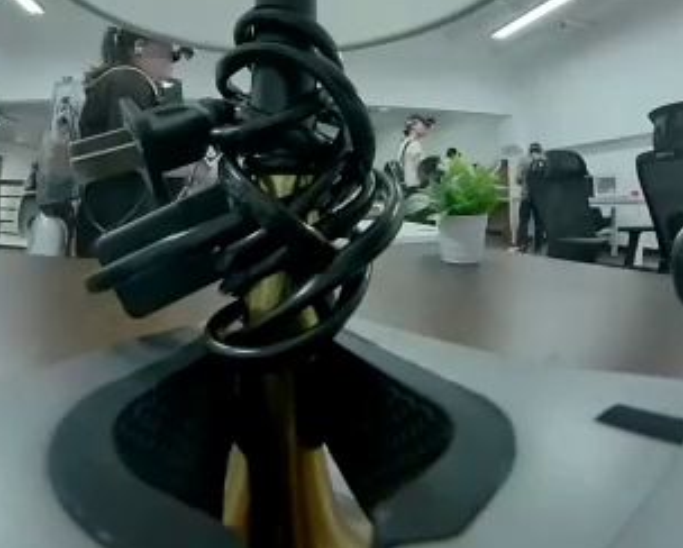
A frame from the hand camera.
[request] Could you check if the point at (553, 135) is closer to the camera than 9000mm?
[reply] yes
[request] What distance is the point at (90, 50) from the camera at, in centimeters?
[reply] 289.0cm
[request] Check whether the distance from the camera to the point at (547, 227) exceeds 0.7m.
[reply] yes
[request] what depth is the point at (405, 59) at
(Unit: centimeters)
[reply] 442.7cm
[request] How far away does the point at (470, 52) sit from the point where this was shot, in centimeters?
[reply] 466.4cm
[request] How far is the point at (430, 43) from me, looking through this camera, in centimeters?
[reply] 443.0cm
